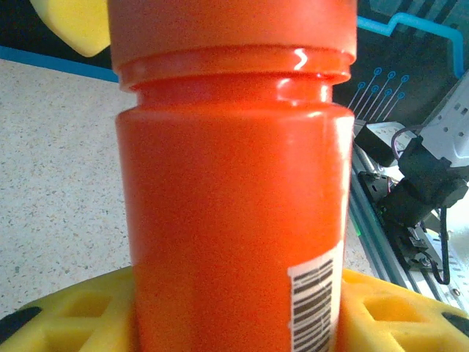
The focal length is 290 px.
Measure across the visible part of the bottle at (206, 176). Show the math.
Actual size ≈ 4.6 cm
Edges: (122, 176), (349, 176)
Apparent size = 349 − 122 = 227 px
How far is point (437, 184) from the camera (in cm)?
37.7
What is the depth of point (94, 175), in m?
0.382
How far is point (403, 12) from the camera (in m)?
0.553
